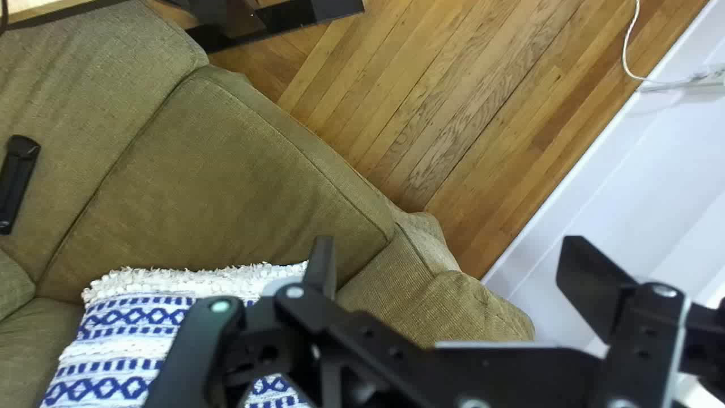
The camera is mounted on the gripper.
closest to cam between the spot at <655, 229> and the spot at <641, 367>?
It looks like the spot at <641, 367> is nearer.
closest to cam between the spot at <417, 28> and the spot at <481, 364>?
It looks like the spot at <481, 364> is nearer.
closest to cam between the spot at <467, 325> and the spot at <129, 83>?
It looks like the spot at <467, 325> is nearer.
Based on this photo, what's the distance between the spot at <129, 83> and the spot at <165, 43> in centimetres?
I get 10.2 centimetres.
